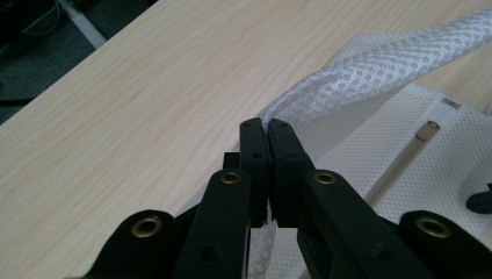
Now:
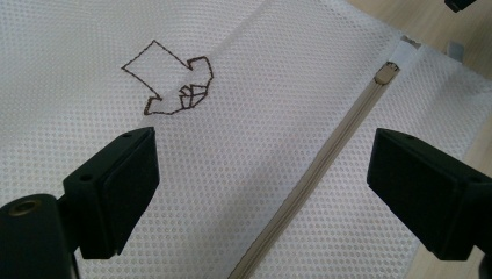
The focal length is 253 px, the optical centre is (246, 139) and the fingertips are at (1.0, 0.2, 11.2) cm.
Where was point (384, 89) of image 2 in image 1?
[425, 144]
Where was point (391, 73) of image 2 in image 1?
[432, 131]
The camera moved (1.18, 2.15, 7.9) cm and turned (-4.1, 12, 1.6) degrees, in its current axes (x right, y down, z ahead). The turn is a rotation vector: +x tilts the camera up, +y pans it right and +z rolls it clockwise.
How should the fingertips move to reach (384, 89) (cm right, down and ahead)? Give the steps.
Same point in image 1: (425, 144)
Lens distortion: small
Without the rotation = (425, 144) rotated by (4.1, -12, -1.6) degrees = (355, 123)
Parallax in y = 123 - 89 = 34 px
Pixels from centre = 123 - 139 = -16 px
Depth = (focal length * move down - pixels from centre * move ahead) / parallax = (253 * 2.15 - (-16) * 7.9) / 34 = (543.95 - (-126.4)) / 34 = 670.35 / 34 = 19.7 cm
Right of the camera ~ 10.9 cm
Down from the camera ~ -4.0 cm
From the fingertips = (right, down, depth) - fingertips = (10.9, -4.0, 19.7) - (1.0, 0.2, 11.2) = (9.9, -4.2, 8.5) cm
Between the fingers? no
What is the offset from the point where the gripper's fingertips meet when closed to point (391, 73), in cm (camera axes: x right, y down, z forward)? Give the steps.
Same point in image 1: (432, 131)
Lens distortion: small
Without the rotation = (432, 131) rotated by (4.1, -12, -1.6) degrees = (361, 111)
Parallax in y = 111 - 73 = 38 px
Pixels from centre = 111 - 139 = -28 px
Depth = (focal length * move down - pixels from centre * move ahead) / parallax = (253 * 2.15 - (-28) * 7.9) / 38 = (543.95 - (-221.2)) / 38 = 765.15 / 38 = 20.1 cm
Right of the camera ~ 11.7 cm
Down from the camera ~ -5.3 cm
From the fingertips = (right, down, depth) - fingertips = (11.7, -5.3, 20.1) - (1.0, 0.2, 11.2) = (10.7, -5.5, 8.9) cm
Between the fingers? no
